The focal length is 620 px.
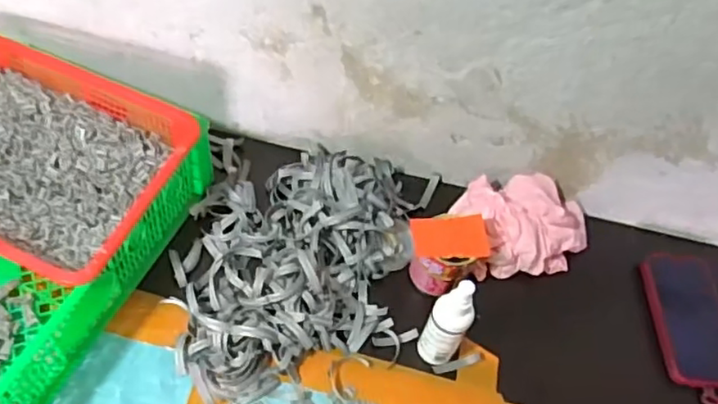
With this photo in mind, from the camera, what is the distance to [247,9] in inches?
26.49

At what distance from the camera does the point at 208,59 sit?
2.416 ft

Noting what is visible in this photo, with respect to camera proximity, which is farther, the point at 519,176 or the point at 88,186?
the point at 519,176

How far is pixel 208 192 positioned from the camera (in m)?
0.743

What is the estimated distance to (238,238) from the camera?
0.706 meters

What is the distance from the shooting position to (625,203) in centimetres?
79.1

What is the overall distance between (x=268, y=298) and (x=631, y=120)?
0.426m

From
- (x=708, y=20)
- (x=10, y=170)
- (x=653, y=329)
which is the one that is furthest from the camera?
(x=653, y=329)

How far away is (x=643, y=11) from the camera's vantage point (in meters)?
0.595

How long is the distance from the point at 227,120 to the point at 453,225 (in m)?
0.320

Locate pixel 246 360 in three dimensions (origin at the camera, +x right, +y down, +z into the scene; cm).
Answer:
(-11.6, 16.2, 61.1)

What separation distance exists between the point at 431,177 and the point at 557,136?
0.518 ft

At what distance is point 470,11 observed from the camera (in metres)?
0.625

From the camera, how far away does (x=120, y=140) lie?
68.2 cm

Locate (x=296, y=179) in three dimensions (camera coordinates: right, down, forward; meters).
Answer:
(-0.079, -0.025, 0.756)

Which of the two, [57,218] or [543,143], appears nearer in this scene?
[57,218]

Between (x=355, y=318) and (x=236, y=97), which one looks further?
(x=236, y=97)

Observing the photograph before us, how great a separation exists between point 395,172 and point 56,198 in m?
0.406

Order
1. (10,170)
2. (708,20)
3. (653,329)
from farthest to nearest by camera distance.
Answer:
(653,329) → (10,170) → (708,20)

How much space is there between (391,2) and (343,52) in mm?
83

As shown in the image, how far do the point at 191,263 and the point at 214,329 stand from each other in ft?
0.333

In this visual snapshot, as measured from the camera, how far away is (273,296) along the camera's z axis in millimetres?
643

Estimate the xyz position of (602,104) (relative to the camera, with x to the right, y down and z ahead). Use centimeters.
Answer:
(24.9, -9.8, 68.5)
